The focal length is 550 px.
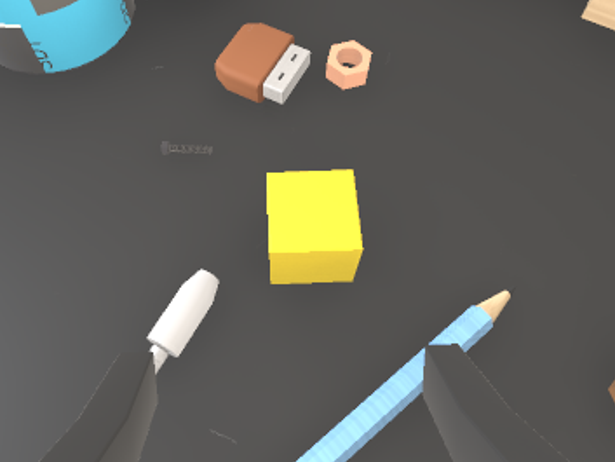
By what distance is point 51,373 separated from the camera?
0.166 meters

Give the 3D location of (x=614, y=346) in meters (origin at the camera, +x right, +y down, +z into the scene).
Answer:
(0.096, 0.036, 0.179)

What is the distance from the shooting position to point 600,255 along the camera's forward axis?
7.58 inches

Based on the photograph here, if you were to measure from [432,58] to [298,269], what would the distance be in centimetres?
11.4

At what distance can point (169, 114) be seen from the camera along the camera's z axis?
0.690 feet

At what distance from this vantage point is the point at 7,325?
17.2cm

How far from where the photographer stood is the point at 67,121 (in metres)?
0.207

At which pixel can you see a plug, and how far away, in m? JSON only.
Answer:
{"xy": [182, 316], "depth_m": 0.165}

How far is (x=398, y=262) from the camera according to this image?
7.40 inches

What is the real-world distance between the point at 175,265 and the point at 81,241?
0.034 m

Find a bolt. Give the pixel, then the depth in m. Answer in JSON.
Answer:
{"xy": [183, 149], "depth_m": 0.200}

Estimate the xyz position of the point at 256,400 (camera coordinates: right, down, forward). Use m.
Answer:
(-0.015, 0.051, 0.166)

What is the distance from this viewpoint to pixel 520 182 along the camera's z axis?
0.204 meters

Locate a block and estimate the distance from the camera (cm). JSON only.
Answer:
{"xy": [312, 227], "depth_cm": 16.2}

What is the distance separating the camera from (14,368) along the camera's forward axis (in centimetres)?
16.6

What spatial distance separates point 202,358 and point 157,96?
4.14 inches

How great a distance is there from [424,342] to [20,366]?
12.6 cm

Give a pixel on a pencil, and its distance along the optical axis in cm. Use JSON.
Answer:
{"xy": [351, 434], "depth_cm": 15.6}
